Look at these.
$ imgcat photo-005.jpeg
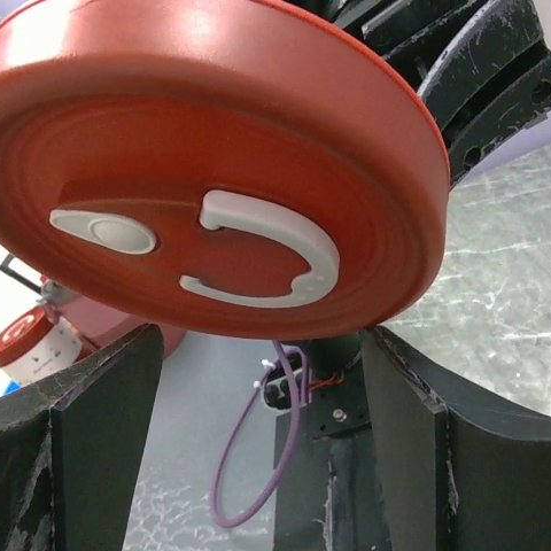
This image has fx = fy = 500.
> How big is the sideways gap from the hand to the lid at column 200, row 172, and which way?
Left: 10 mm.
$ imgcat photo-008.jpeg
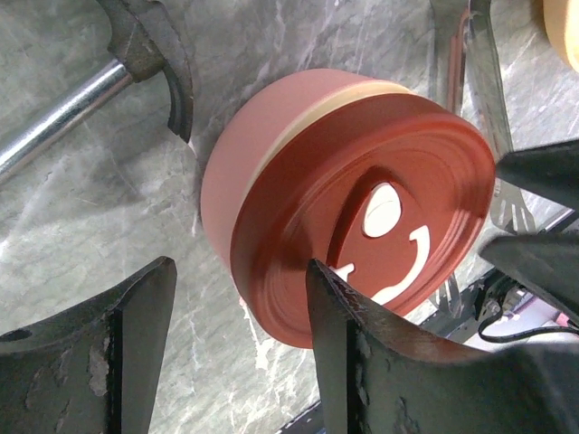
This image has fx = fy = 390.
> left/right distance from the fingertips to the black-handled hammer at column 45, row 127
Left: 63 mm.
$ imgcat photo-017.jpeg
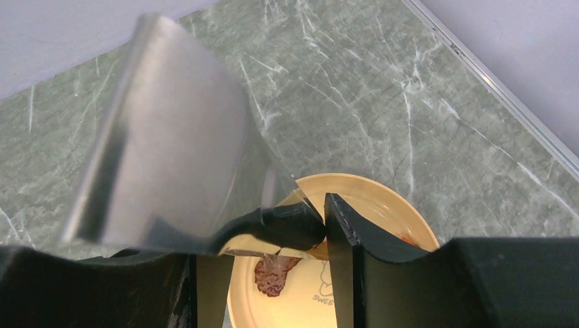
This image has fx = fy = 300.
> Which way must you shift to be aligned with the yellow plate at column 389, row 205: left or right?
Right.
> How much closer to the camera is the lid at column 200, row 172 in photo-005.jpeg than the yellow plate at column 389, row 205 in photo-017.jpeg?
201 mm.
